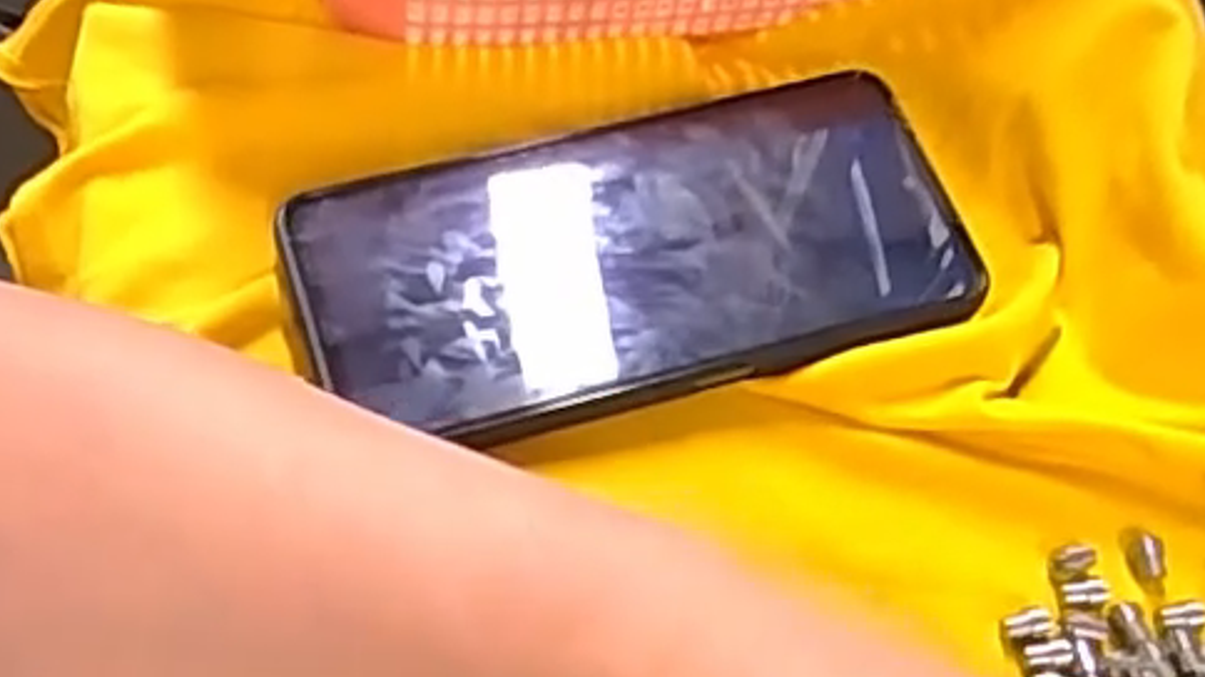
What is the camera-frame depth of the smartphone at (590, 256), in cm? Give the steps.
Opposite edges: (301, 342), (947, 198)
Physical span across the view: about 16.1 cm
Span in the image = sqrt((947 - 301)^2 + (342 - 198)^2) = 662 px
Focal length: about 1390 px
Distance from the camera = focal length * physical span / span in the image = 1390 * 16.1 / 662 = 33.8 cm
